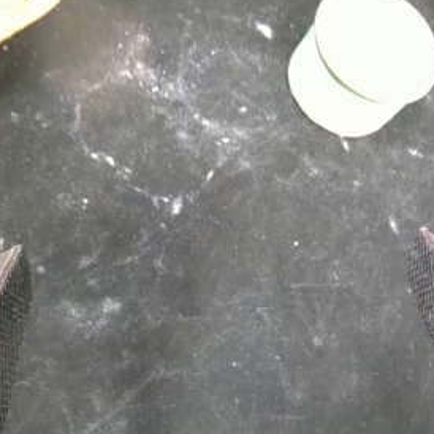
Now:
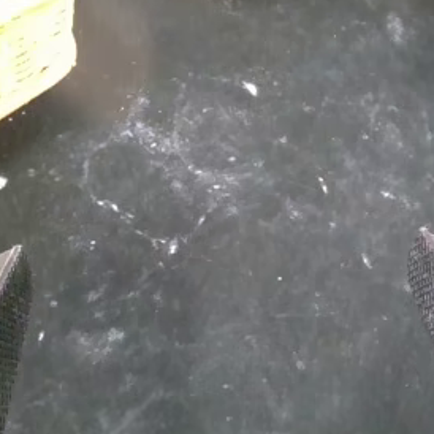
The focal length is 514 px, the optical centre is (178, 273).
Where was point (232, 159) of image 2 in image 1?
[243, 109]
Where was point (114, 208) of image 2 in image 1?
[110, 161]
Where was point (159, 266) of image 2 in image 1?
[160, 228]
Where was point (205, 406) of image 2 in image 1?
[211, 386]
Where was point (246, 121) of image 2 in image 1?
[259, 66]
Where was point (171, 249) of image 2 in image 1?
[175, 208]
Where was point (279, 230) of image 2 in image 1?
[297, 188]
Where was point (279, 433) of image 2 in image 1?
[292, 416]
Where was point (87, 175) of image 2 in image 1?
[79, 121]
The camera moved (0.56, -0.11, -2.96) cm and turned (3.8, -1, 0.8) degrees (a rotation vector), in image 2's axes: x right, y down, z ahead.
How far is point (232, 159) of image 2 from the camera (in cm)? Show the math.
In image 1: (243, 109)
Lens distortion: small
With the camera's turn undone = (243, 109) rotated by (-3.8, 1, -0.8) degrees = (249, 145)
Shift in x = 249 - 232 = 17 px
Pixels from centre = 249 - 178 = 71 px
Depth = (focal length * move right - pixels from centre * move ahead) / shift = (514 * 0.56 - 71 * (-2.96)) / 17 = (287.84 - (-210.16)) / 17 = 498 / 17 = 29.3 cm
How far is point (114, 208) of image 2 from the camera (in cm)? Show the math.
In image 1: (110, 161)
Lens distortion: small
With the camera's turn undone = (110, 161) rotated by (-3.8, 1, -0.8) degrees = (119, 197)
Shift in y = 197 - 208 = -11 px
Pixels from centre = 197 - 273 = -76 px
Depth = (focal length * move down - pixels from centre * move ahead) / shift = (514 * (-0.11) - (-76) * (-2.96)) / (-11) = (-56.54 - 224.96) / (-11) = -281.5 / (-11) = 25.6 cm
